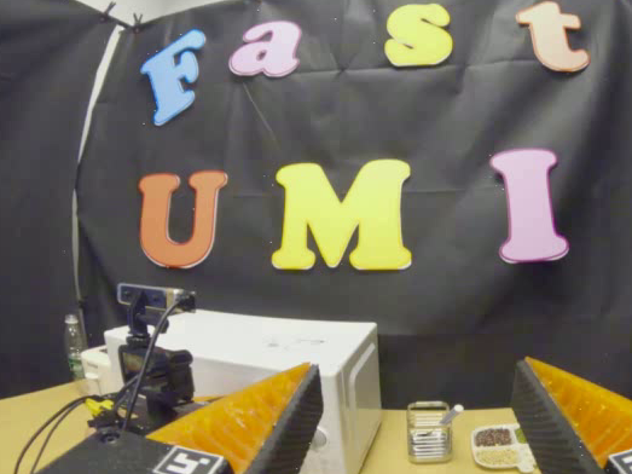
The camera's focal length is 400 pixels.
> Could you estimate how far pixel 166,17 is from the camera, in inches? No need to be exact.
47 in
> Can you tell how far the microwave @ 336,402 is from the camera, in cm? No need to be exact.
47 cm
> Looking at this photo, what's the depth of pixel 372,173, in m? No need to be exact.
0.94 m
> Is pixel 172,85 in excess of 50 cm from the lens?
Yes
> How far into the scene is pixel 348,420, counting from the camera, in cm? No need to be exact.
50 cm
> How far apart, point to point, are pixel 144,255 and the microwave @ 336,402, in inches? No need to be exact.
34 in
